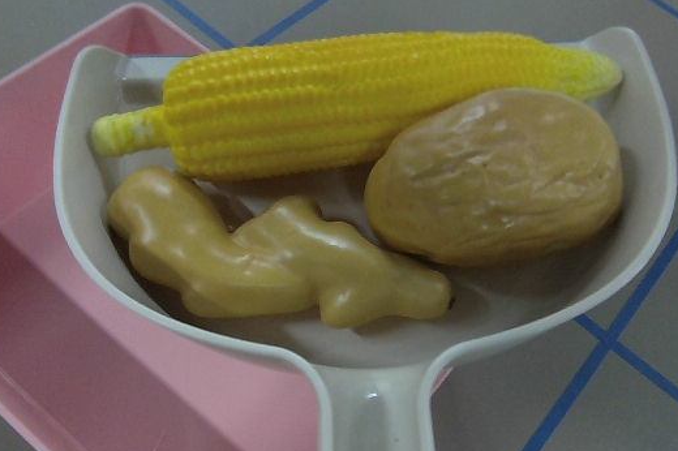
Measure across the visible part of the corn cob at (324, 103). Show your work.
Actual size ≈ 18.8 cm
Endpoints: (93, 129), (619, 71)
Apparent size = √((619 - 93)² + (129 - 71)²) = 529 px
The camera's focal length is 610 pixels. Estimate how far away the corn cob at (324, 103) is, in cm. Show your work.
Distance = focal length · actual size / apparent size = 610 · 18.8 / 529 = 21.7 cm
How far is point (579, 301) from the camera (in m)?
0.182
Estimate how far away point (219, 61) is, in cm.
21.0
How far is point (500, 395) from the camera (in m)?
0.433
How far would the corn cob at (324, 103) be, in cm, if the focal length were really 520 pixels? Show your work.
Distance = focal length · actual size / apparent size = 520 · 18.8 / 529 = 18.5 cm
